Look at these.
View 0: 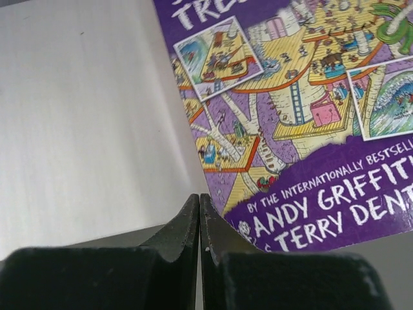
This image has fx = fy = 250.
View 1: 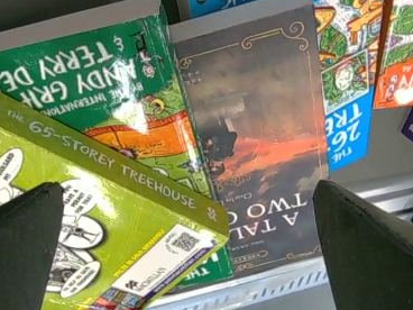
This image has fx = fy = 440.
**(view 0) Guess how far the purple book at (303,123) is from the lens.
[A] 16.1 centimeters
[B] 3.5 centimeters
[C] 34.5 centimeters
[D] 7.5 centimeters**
[A]

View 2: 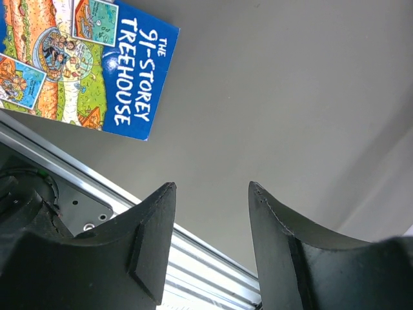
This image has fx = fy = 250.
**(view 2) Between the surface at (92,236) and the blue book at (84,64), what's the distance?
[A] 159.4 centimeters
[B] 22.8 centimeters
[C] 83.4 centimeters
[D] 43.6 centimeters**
[B]

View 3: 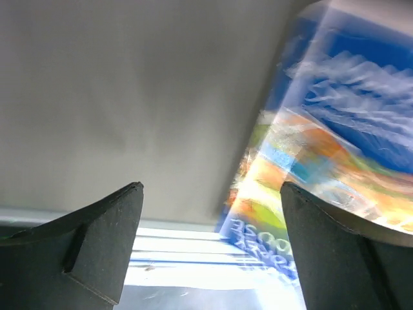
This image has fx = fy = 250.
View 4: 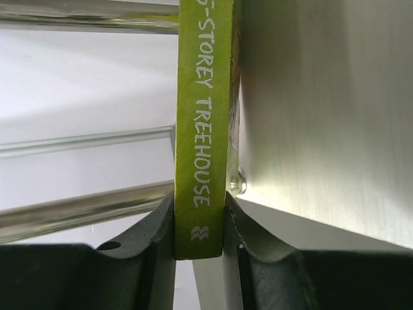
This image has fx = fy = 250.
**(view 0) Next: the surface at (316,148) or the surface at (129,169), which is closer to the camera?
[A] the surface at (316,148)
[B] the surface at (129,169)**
[A]

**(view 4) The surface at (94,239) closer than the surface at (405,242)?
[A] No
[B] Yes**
[A]

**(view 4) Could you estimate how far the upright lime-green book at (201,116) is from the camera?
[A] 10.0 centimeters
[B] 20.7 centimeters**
[A]

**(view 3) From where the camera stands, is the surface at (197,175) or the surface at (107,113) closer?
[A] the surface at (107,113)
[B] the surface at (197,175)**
[A]

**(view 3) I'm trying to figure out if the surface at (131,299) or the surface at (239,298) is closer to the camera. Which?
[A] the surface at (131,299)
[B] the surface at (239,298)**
[A]

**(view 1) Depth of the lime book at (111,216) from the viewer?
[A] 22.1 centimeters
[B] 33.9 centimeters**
[A]

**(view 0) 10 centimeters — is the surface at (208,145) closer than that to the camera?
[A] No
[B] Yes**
[A]

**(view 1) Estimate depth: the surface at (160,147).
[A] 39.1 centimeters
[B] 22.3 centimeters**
[B]

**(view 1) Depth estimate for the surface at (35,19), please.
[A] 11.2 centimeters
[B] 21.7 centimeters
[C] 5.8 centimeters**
[B]

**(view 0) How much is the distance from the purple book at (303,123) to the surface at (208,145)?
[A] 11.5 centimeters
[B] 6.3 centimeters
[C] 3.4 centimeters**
[B]

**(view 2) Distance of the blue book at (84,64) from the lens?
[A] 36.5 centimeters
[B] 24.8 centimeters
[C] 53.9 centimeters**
[B]

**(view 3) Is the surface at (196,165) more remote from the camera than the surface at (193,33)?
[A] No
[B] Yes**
[B]

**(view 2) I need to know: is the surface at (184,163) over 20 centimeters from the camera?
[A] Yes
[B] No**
[A]

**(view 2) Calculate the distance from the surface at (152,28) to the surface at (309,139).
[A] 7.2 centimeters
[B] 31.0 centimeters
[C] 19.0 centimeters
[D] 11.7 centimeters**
[B]

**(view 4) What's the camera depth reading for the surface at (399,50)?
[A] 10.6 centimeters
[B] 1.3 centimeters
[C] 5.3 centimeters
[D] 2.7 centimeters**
[A]

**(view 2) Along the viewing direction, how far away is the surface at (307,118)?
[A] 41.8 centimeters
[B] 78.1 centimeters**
[A]

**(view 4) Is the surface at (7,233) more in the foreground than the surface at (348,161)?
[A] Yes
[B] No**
[B]

